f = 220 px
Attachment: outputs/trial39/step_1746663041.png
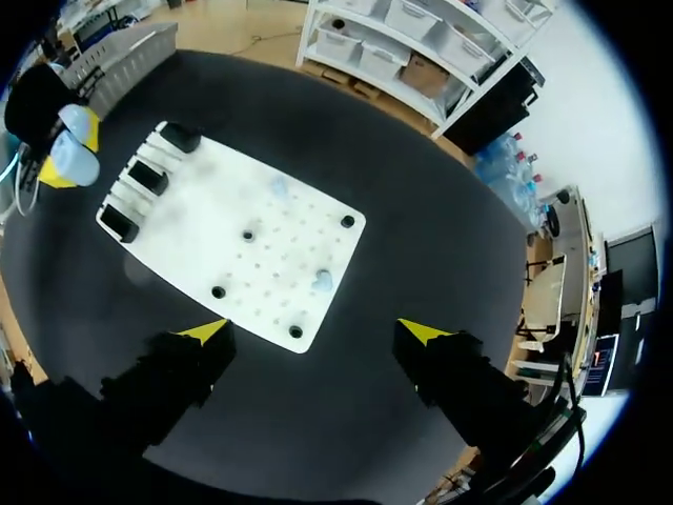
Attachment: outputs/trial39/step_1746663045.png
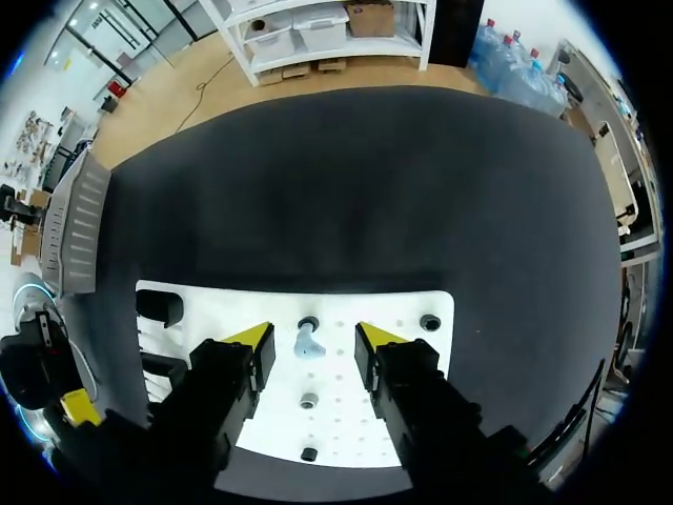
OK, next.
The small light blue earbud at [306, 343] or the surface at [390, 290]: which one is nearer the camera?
the small light blue earbud at [306, 343]

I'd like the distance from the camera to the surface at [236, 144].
0.190 m

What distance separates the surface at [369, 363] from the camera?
0.082 m

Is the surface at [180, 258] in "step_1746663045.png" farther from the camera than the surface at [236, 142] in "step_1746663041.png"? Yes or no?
no

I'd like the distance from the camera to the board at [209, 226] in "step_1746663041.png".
0.199 m

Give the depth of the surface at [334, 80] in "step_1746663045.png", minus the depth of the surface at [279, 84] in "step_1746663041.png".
0.837 m

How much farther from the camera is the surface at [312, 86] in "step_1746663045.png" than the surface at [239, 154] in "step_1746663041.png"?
0.897 m

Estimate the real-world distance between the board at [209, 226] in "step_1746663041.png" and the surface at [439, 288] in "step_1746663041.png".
0.274 m

